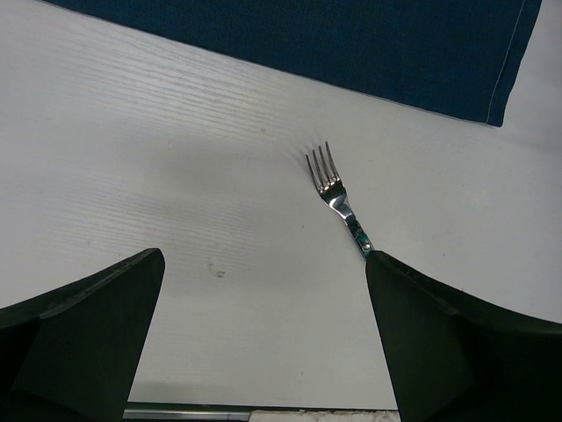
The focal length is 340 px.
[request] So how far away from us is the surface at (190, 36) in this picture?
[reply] 25.2 centimeters
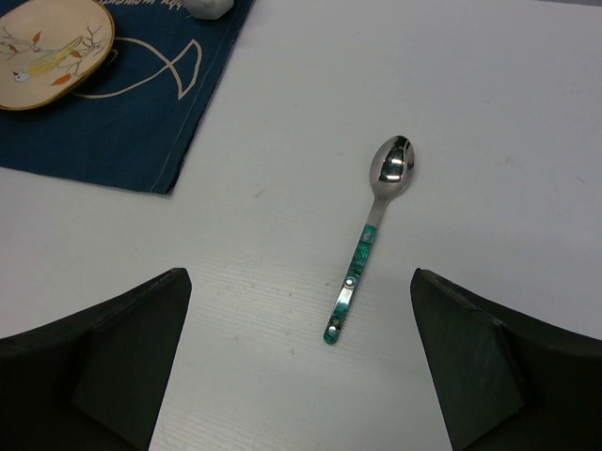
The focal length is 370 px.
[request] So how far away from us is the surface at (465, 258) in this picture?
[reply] 34.0 centimeters
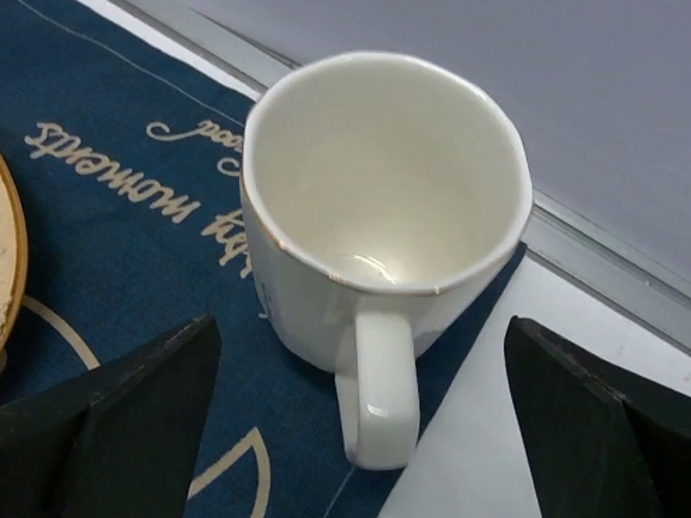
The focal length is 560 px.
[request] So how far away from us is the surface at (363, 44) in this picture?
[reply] 28.8 centimeters
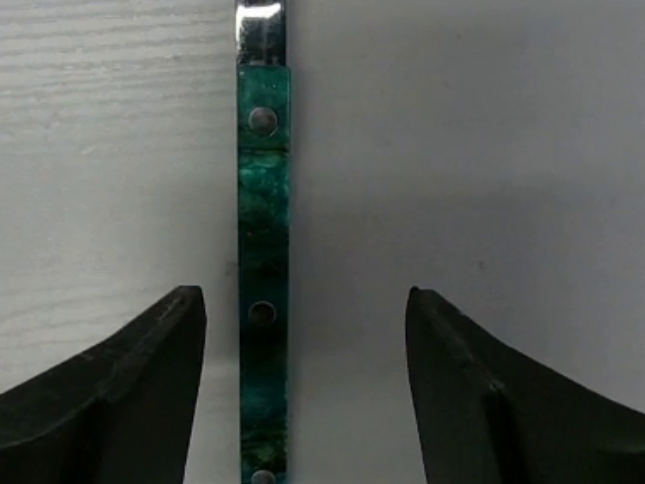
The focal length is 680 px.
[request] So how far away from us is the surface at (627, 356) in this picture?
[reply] 17.8 centimeters
